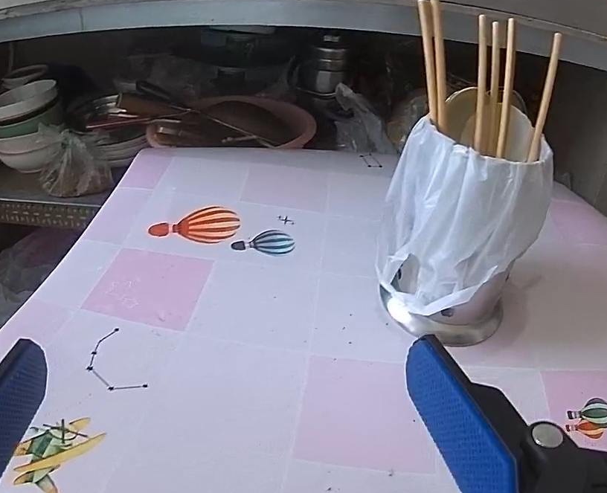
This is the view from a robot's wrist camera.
quick q: the surface at <277, 40> farther from cam than the surface at <252, 180>? Reply YES or NO.
Answer: YES
Is it the surface at <566, 314> or the surface at <34, 261> that's farther from the camera?
Answer: the surface at <34, 261>
what depth is the surface at <288, 50> at
Answer: approx. 907 millimeters
Of the surface at <490, 357> and the surface at <7, 274>, which is a longer way from the camera?
Answer: the surface at <7, 274>
Could you work out the distance between the surface at <34, 261> and the surface at <288, 50>?
Answer: approx. 794 millimeters
